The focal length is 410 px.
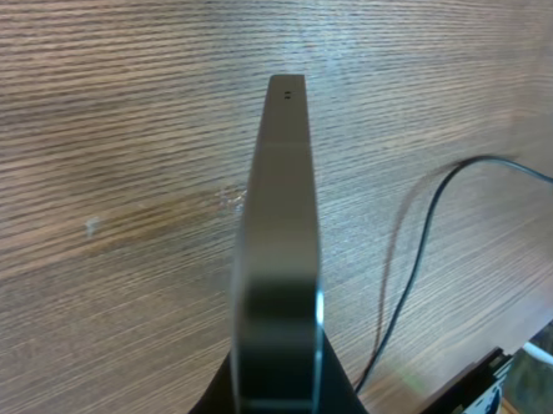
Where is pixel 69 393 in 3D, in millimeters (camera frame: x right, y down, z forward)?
(-91, 82, 179)

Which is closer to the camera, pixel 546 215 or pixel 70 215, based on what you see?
pixel 70 215

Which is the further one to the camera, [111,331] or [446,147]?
[446,147]

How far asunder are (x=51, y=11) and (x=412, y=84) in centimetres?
17.9

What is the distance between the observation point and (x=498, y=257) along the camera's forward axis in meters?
0.406

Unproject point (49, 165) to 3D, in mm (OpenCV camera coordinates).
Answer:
(-77, -14, 138)

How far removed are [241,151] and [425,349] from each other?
12.39 inches

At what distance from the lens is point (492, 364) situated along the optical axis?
524 millimetres

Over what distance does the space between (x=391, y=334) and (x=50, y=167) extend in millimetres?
289

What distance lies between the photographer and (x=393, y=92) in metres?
0.220

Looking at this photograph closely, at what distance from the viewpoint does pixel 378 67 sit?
0.206 m

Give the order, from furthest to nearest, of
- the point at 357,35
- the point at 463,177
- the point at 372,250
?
the point at 463,177, the point at 372,250, the point at 357,35

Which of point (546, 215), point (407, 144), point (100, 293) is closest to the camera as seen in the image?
point (100, 293)

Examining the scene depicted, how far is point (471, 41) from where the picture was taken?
0.241 m

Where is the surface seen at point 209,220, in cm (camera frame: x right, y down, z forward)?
(-3.0, 0.6, 18.4)

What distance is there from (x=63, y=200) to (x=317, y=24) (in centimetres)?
12.6

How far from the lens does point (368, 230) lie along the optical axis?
258 mm

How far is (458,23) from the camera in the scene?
0.228 metres

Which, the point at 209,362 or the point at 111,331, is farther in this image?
the point at 209,362

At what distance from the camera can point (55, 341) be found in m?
0.165

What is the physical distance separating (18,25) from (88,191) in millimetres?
57

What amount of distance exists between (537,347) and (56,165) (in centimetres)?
226.1

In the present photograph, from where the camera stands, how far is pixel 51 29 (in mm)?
123
